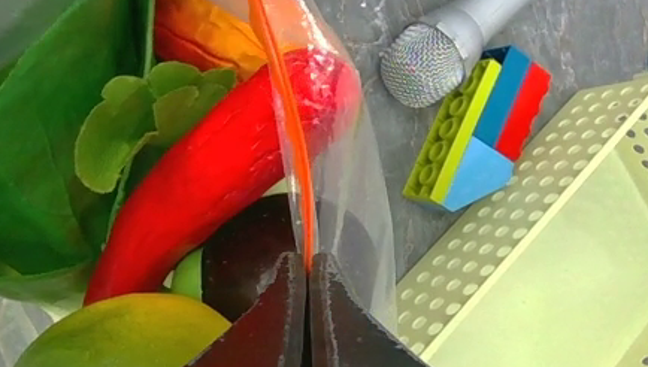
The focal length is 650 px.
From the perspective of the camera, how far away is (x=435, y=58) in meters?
0.361

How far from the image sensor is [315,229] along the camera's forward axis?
144 millimetres

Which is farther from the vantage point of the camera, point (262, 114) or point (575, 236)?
point (575, 236)

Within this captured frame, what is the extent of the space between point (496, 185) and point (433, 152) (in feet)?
0.144

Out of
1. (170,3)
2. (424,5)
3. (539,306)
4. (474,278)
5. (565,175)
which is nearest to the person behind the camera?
(170,3)

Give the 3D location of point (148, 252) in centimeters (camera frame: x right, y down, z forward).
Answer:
(-4.8, 1.9, 17.5)

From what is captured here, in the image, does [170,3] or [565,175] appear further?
[565,175]

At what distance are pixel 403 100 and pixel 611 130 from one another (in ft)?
0.416

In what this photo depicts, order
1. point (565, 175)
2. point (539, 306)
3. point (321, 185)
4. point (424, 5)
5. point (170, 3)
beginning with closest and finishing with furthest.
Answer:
point (321, 185) < point (170, 3) < point (565, 175) < point (424, 5) < point (539, 306)

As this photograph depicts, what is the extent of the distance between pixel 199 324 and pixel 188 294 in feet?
0.047

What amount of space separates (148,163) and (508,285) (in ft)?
1.084

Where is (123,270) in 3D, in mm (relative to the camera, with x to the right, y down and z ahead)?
(-55, 24, 176)

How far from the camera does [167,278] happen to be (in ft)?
0.605

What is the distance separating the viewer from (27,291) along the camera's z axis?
0.586 ft

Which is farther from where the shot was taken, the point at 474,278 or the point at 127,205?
the point at 474,278

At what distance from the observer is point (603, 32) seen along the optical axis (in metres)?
0.479

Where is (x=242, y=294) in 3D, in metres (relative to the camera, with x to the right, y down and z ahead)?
(-0.023, 0.031, 0.179)

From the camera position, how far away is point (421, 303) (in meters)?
0.368

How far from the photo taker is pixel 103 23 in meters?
0.158

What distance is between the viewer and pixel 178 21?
0.173 m

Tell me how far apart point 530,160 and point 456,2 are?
114mm

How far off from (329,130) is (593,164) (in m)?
0.260

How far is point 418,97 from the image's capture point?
37.3 centimetres
